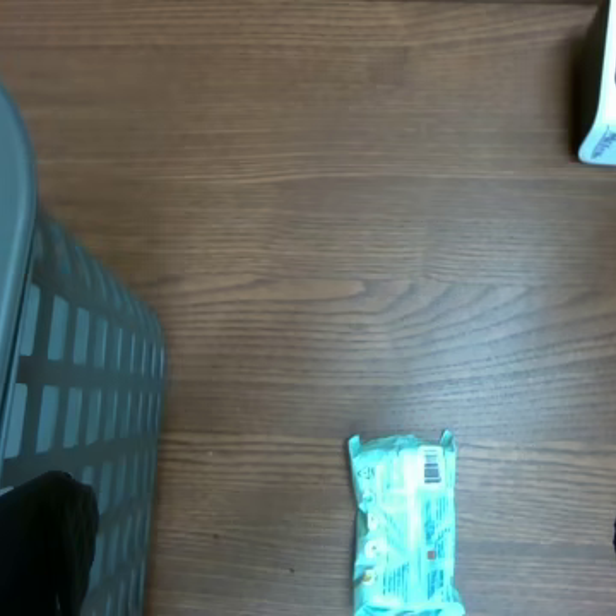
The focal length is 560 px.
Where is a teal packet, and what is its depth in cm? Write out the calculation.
Location: (404, 467)
Endpoints: (357, 528), (454, 523)
Apparent span = sqrt((454 - 357)^2 + (528 - 523)^2) = 97 px
True span ≈ 6.8 cm
Distance = focal length * true span / apparent span = 560 * 6.8 / 97 = 39.3 cm
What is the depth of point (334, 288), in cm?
43.9
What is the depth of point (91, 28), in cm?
48.4
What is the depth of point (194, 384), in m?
0.427
